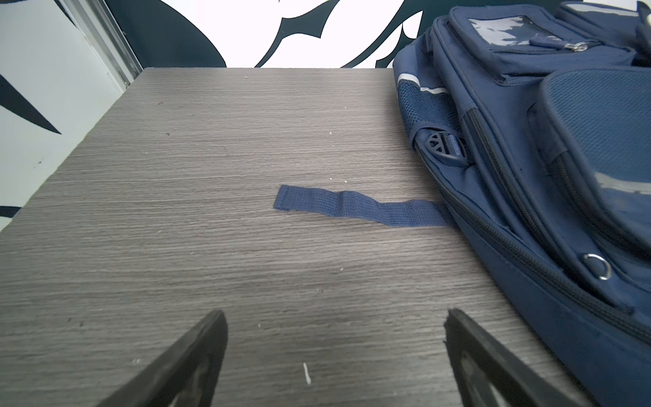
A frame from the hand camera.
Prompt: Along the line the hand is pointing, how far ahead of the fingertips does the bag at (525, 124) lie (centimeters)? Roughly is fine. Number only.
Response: 13

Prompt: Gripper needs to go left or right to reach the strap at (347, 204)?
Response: right

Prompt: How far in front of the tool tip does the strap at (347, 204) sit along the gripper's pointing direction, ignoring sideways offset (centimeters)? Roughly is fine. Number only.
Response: 12

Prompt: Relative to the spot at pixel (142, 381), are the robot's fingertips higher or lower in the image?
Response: higher

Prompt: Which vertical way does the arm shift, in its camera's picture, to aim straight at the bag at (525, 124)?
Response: up

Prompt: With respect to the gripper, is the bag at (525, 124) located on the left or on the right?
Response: right

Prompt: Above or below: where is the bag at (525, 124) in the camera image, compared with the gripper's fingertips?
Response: above

